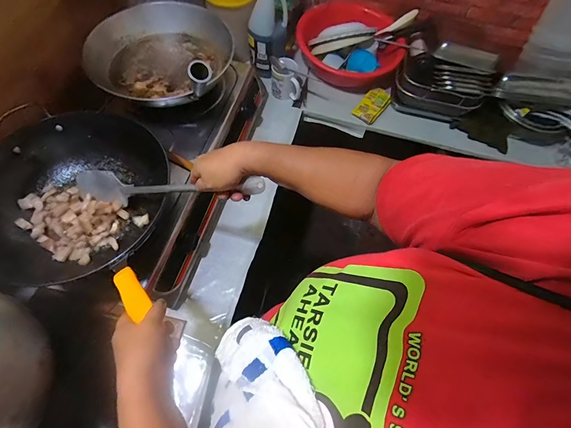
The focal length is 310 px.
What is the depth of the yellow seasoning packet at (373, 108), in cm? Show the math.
Endpoints: (385, 90), (361, 120)
Real size ≈ 12.7 cm
Size in pixels = √((385 - 361)² + (120 - 90)²) = 38 px
Depth = focal length · real size / size in pixels = 310 · 12.7 / 38 = 103.6 cm
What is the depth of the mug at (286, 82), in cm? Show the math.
Endpoints: (285, 57), (285, 100)
Real size ≈ 13.8 cm
Size in pixels = 100 - 57 = 43 px
Depth = focal length · real size / size in pixels = 310 · 13.8 / 43 = 99.5 cm
